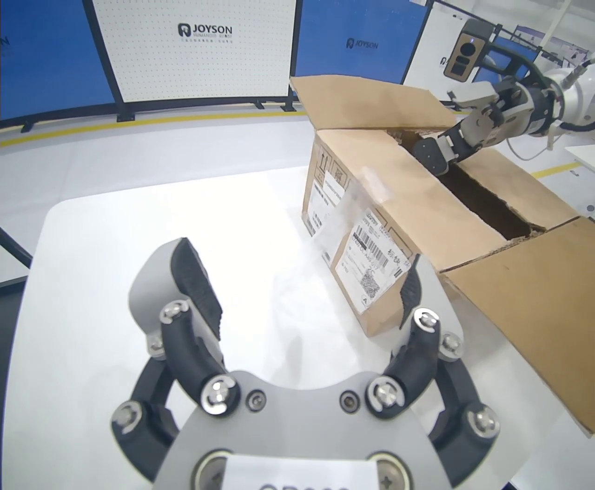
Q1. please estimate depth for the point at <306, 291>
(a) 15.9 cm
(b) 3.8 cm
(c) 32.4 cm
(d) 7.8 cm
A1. (c) 32.4 cm

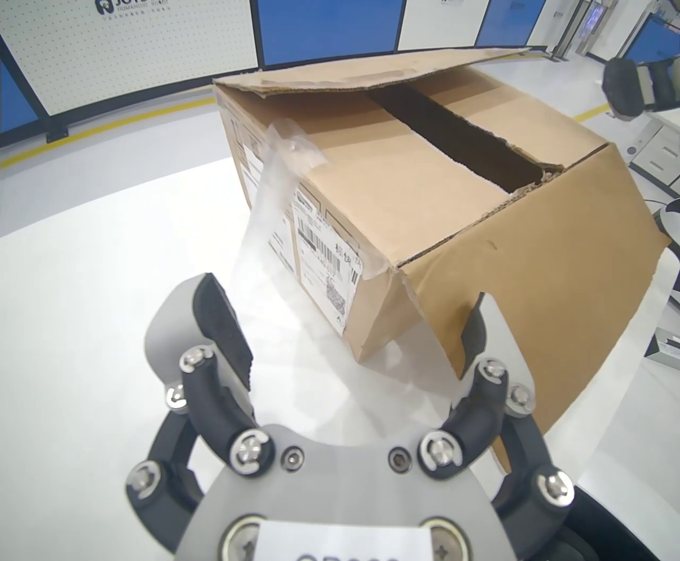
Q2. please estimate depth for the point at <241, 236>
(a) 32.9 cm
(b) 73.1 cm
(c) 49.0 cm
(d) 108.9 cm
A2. (a) 32.9 cm

